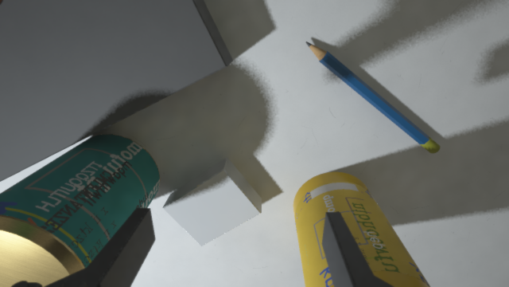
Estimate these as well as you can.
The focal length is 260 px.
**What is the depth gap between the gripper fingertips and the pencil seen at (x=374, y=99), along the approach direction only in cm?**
9.4 centimetres

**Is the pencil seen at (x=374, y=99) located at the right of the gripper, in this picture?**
yes

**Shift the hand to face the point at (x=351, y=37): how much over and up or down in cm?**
7.2 centimetres right, 8.0 centimetres up

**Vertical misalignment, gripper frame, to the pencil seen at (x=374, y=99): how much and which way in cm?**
3.9 centimetres up

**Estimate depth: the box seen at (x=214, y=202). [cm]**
21.6 centimetres

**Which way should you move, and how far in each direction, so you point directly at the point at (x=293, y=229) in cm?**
4.1 centimetres right, 8.8 centimetres down

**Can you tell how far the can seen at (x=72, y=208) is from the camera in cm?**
14.1 centimetres

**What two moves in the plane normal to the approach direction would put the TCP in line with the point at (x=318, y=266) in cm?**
4.5 centimetres right, 4.4 centimetres down

